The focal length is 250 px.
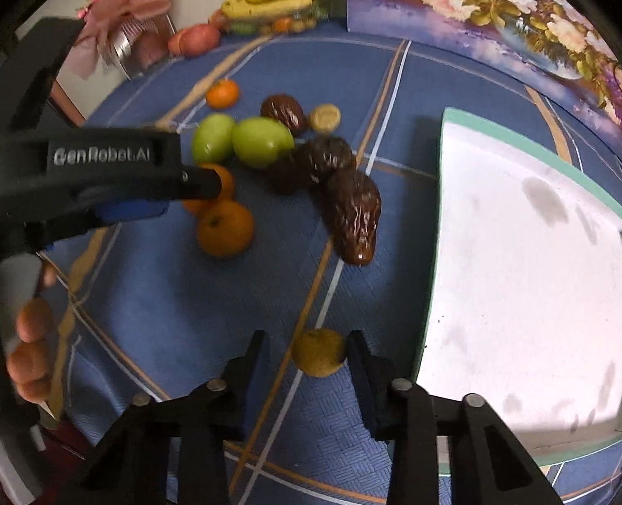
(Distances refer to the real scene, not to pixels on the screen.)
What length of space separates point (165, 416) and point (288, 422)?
0.255 feet

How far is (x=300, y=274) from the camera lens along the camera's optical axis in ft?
0.476

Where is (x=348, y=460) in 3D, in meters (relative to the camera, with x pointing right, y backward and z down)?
(0.021, -0.100, 0.111)

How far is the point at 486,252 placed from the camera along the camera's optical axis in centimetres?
13.4

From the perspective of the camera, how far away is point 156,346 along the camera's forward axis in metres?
0.137

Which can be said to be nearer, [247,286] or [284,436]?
[284,436]

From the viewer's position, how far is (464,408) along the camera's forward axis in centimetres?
5.9

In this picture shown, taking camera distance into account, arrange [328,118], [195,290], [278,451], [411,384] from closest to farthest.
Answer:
[411,384]
[278,451]
[195,290]
[328,118]

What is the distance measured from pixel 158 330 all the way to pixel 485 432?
183 millimetres

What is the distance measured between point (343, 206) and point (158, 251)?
13.7cm

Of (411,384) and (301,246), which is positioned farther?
(301,246)

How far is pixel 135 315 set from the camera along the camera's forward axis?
0.148 m

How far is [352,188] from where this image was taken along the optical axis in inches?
5.20

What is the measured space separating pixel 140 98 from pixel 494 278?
1.685 ft

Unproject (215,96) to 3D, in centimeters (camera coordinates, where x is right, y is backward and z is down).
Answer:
(-9.3, -20.5, -15.8)

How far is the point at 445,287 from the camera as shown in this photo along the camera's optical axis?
12.9cm

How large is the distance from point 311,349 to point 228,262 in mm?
77

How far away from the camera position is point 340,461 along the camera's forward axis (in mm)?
101

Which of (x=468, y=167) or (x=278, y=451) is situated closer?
(x=278, y=451)

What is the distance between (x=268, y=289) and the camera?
14.4 centimetres

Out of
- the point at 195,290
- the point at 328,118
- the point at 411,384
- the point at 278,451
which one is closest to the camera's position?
the point at 411,384

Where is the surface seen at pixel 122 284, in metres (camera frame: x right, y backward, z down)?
(-0.150, -0.159, 0.023)

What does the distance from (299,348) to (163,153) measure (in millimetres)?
102
